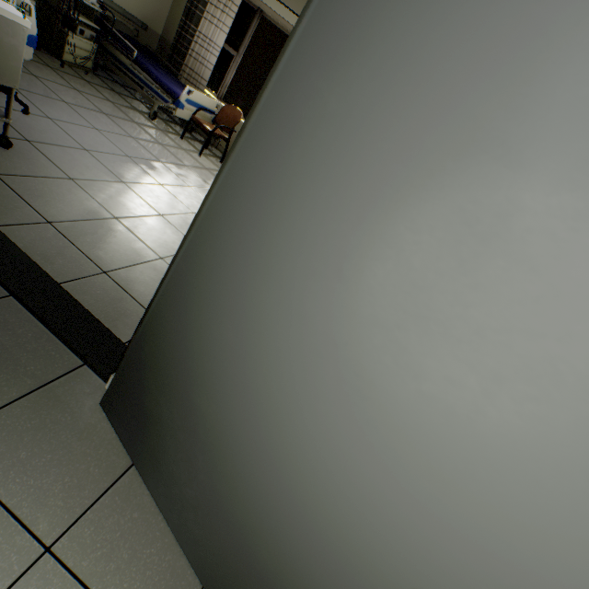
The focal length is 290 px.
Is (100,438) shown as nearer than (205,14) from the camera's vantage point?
Yes

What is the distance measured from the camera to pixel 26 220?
1.82 m

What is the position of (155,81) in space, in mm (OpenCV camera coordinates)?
(-2143, -3275, 4527)

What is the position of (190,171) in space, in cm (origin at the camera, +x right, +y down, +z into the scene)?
(-147, -173, 414)

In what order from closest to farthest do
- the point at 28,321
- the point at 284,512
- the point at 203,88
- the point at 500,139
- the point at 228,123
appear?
the point at 500,139 → the point at 284,512 → the point at 28,321 → the point at 228,123 → the point at 203,88

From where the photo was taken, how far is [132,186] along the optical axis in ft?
9.50

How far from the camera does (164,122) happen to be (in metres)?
5.16

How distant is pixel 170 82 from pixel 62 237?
13.9 feet

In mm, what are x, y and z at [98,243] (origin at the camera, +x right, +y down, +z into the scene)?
(-1359, -353, 2037)

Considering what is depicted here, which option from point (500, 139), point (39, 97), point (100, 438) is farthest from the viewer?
point (39, 97)

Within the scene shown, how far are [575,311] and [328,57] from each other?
2.17 ft

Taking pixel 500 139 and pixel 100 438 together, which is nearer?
pixel 500 139

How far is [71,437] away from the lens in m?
1.17

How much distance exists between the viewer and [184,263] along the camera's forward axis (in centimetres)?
91

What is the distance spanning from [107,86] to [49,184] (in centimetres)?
376

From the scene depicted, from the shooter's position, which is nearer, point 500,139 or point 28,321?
point 500,139

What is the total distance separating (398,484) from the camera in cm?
64

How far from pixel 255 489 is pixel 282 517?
11 cm

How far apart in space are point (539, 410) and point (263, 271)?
618 millimetres

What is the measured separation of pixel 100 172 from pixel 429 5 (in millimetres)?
3069

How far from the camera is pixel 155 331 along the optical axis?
1024 millimetres

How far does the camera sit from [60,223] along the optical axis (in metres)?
1.97

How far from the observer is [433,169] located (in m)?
0.54
